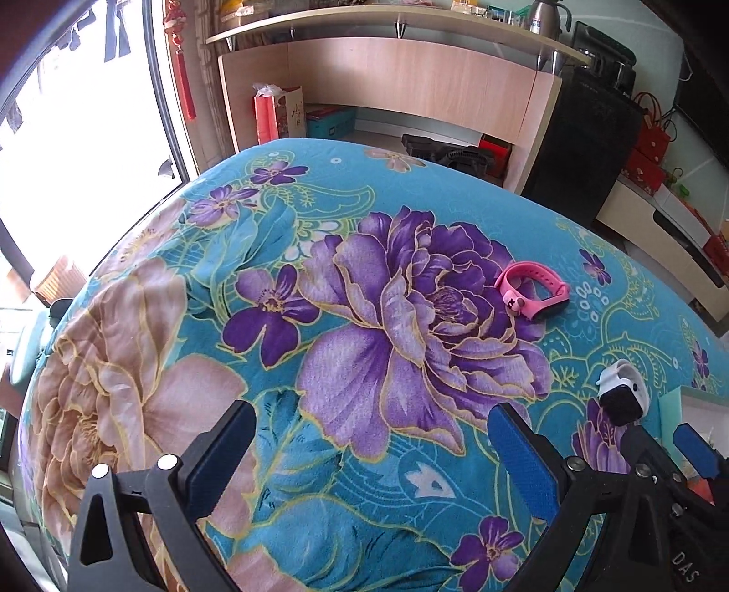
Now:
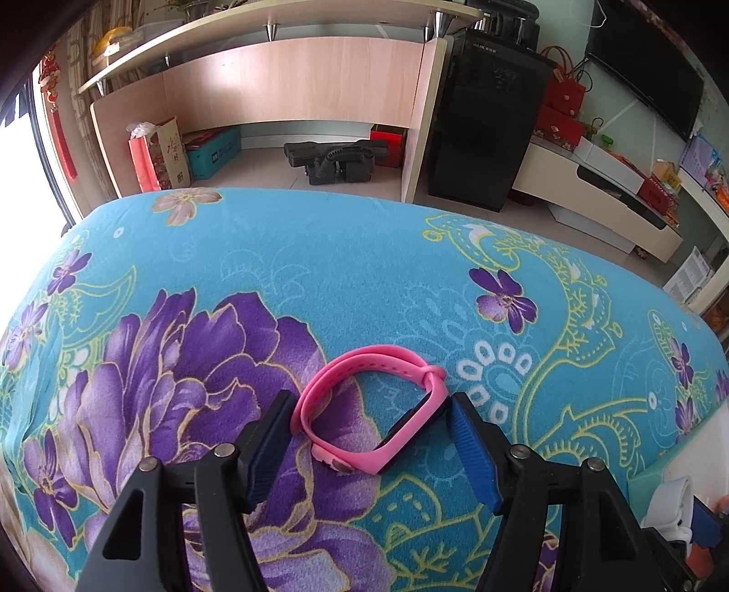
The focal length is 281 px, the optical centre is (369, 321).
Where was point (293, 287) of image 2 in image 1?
[495, 229]
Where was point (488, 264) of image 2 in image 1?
[588, 249]
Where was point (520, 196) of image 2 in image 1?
[602, 226]
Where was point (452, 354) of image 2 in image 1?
[573, 282]
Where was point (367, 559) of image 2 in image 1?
[541, 364]
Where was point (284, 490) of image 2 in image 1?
[501, 320]
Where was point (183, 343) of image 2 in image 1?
[432, 236]
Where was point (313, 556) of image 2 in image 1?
[515, 358]
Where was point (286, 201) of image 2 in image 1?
[474, 181]
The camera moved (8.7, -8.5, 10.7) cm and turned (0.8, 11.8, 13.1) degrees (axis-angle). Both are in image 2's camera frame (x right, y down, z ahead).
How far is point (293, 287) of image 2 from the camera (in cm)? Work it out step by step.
Same point in image 1: (495, 229)
Lens distortion: too large to triangulate
Depth ≈ 14.9 cm
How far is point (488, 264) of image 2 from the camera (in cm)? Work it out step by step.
Same point in image 1: (588, 249)
Lens distortion: too large to triangulate
Depth ≈ 16.7 cm
